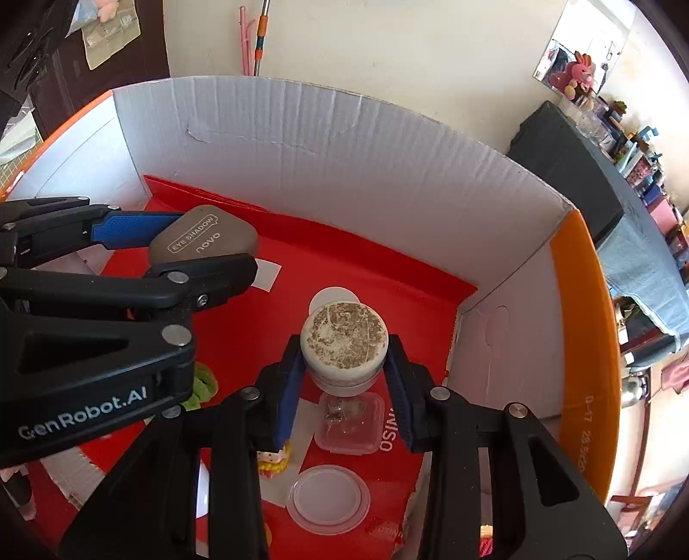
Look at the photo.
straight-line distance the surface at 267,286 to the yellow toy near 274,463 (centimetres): 9.1
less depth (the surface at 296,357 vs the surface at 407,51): surface at 296,357
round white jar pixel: 343,340
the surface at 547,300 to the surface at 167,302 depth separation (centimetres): 3.5
